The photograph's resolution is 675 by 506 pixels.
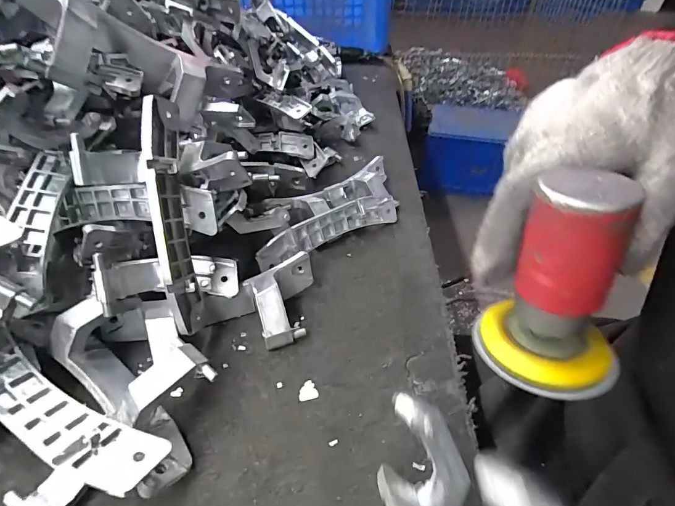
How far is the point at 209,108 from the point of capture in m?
0.304

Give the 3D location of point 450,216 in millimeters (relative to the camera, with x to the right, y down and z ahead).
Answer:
(565, -181, 1911)

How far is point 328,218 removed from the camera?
35.0cm

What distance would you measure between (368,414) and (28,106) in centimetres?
29.4

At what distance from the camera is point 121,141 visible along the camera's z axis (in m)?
0.343

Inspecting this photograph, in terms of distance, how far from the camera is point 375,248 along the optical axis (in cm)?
36.8

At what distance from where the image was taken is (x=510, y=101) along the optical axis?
229.8 cm

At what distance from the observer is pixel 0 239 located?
0.205m

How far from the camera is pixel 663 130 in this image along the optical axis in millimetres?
182

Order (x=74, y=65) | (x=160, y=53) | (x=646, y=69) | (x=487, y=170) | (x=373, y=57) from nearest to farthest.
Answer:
(x=646, y=69) → (x=74, y=65) → (x=160, y=53) → (x=373, y=57) → (x=487, y=170)

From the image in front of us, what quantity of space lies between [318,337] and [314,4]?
1052 millimetres

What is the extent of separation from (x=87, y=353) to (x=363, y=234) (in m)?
0.241

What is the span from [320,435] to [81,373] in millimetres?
150

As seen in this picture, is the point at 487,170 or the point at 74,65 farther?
the point at 487,170

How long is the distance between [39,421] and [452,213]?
6.195 feet

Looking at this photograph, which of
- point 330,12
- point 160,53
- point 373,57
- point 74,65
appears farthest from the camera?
point 330,12

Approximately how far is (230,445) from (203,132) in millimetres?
234

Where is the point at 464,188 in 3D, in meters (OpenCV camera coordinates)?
(0.631, -0.323, 1.894)

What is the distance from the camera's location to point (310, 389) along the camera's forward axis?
0.837 feet

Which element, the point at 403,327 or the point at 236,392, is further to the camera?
the point at 403,327

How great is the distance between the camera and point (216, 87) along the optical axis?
0.324 meters

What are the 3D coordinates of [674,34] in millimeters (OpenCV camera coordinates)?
(190, -123, 213)

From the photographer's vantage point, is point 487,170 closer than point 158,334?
No
